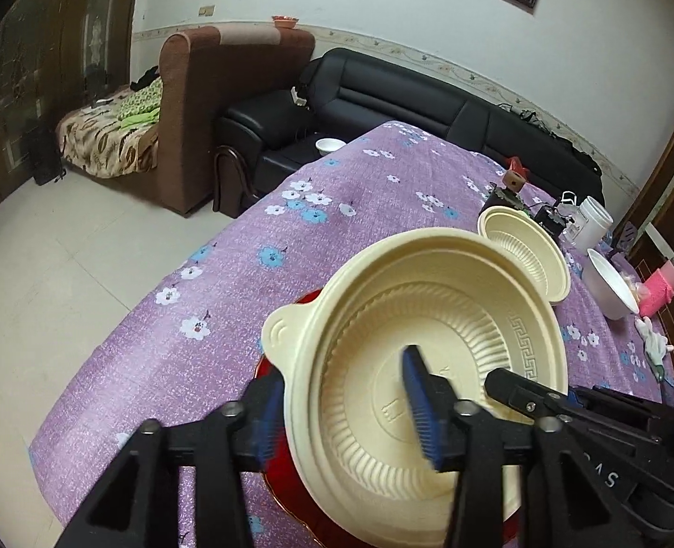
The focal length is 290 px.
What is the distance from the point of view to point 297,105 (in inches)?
51.56

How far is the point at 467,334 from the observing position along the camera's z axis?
0.479 feet

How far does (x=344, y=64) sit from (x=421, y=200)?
135.3 cm

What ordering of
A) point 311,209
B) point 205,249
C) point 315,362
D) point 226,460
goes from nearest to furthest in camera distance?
point 226,460, point 315,362, point 205,249, point 311,209

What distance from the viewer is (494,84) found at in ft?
3.938

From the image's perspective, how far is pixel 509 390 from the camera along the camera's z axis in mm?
118

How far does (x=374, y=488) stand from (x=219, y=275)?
18.7cm

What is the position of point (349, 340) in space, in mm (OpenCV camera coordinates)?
(5, 28, 121)

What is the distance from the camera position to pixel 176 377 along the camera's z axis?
15.7 centimetres

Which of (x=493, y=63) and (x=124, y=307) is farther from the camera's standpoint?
(x=493, y=63)

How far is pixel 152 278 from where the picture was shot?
42.01 inches

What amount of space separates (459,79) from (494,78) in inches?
8.50

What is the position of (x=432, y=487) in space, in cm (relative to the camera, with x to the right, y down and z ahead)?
(4.2, 9.6, 9.8)

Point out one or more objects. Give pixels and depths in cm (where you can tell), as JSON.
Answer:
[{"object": "cream plastic bowl", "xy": [421, 336], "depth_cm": 14.0}, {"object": "pink bottle", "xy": [662, 284]}, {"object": "white bowl", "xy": [613, 284]}]

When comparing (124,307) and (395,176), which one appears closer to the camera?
(395,176)

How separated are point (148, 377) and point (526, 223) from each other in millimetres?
445

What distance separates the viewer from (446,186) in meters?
0.448

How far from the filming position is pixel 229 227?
0.878ft
